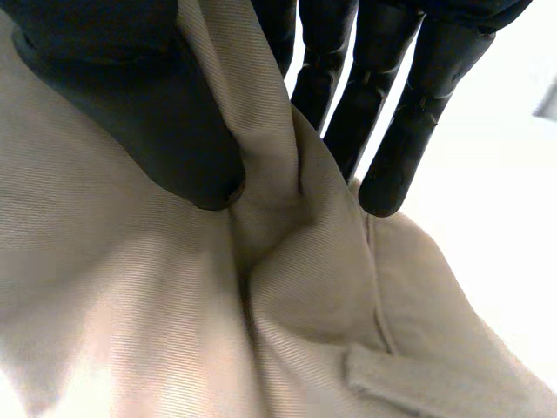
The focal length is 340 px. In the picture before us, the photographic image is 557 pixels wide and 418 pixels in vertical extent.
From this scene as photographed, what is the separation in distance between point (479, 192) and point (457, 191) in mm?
38

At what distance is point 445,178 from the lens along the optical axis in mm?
658

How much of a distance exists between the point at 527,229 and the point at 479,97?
0.271m

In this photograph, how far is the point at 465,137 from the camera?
2.007 ft

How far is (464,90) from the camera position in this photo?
673 millimetres

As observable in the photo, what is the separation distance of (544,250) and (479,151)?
211 mm

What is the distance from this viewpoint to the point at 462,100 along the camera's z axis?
68.3 cm

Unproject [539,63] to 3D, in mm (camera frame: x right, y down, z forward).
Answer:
(503, -273, 648)

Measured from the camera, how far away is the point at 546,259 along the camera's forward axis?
1.980 feet

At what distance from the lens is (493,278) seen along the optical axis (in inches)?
25.52

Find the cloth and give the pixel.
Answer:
(262, 166)

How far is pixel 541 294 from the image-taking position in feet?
1.960

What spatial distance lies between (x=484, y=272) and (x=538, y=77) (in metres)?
0.394

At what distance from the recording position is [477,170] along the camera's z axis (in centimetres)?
63.7

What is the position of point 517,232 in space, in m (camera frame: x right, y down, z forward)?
(0.448, 0.050, 0.629)
